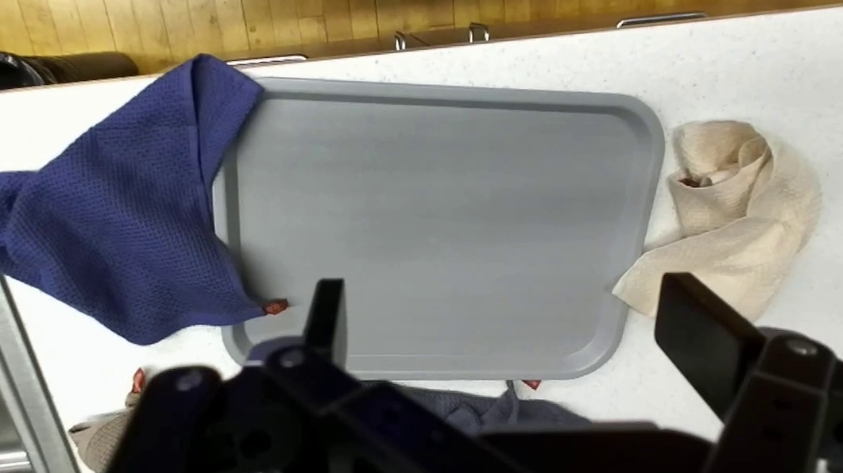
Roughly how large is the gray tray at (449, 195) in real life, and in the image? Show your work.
True size ≈ 41.0 cm
Edges: (216, 223), (641, 243)
Size in the image = √((641 − 216)² + (243 − 223)²) = 425 px
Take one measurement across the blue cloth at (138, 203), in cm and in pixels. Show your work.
True size ≈ 20.4 cm
Edges: (97, 124), (202, 324)
Size in the image = √((202 − 97)² + (324 − 124)²) = 226 px
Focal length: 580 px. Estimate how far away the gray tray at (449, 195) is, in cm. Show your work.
Depth = focal length × true size / size in the image = 580 × 41.0 / 425 = 56.0 cm
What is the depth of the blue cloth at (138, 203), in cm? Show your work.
Depth = focal length × true size / size in the image = 580 × 20.4 / 226 = 52.4 cm
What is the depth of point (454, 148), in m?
0.538
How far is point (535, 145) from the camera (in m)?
0.542
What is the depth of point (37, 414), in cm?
61.5
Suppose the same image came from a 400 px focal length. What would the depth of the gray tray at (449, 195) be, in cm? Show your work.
Depth = focal length × true size / size in the image = 400 × 41.0 / 425 = 38.6 cm
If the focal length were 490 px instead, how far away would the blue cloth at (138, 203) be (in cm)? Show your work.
Depth = focal length × true size / size in the image = 490 × 20.4 / 226 = 44.2 cm
